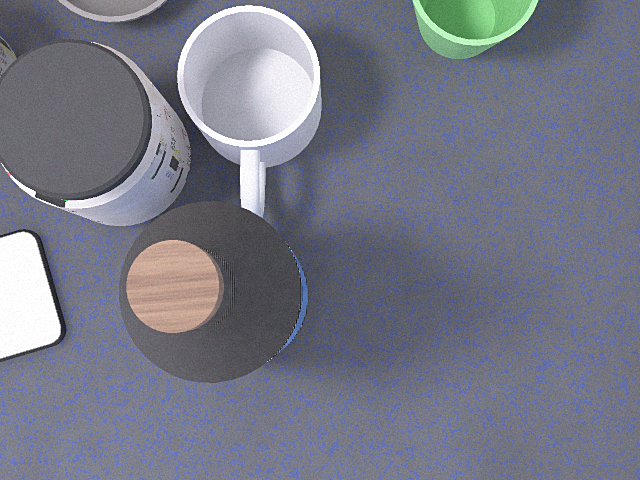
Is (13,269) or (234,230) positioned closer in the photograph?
(234,230)

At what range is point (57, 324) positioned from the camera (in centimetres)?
68.0

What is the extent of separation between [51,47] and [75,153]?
0.165 ft

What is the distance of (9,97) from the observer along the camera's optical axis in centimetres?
55.0

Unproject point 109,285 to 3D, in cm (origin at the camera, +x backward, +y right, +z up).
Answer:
(-68.9, -12.1, -2.6)

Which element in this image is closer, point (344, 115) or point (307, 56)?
point (307, 56)

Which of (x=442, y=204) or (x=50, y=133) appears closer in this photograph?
(x=50, y=133)

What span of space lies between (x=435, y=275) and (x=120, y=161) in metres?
0.218

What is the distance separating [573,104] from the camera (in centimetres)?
69.2

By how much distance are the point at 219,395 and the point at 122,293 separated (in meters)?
0.201

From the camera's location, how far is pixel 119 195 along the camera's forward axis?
56.6 centimetres

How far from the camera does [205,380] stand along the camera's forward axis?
497 mm

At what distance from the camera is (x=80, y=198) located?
21.76 inches

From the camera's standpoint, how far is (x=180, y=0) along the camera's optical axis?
698 millimetres

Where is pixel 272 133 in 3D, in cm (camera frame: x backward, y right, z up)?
(-68.9, -2.7, 6.1)

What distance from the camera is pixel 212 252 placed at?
1.438 feet

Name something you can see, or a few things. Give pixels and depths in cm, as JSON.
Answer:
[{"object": "jar", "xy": [91, 133], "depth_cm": 54.8}]

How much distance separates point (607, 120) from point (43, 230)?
33.1cm
